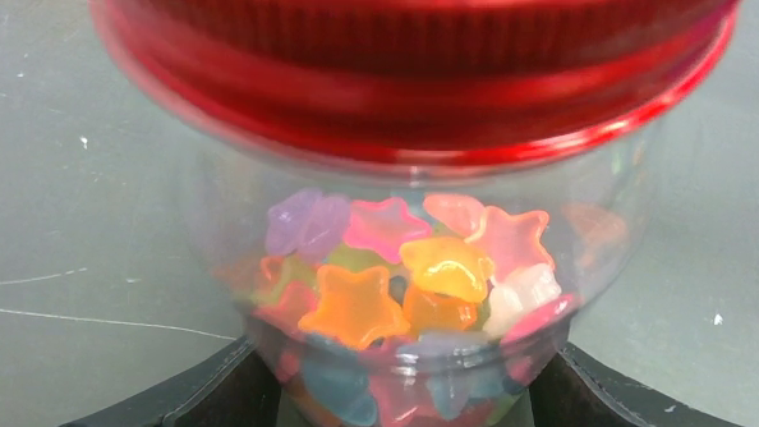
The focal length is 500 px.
- fingertip proximity the red lid near (585,40) or the jar near (421,159): the jar
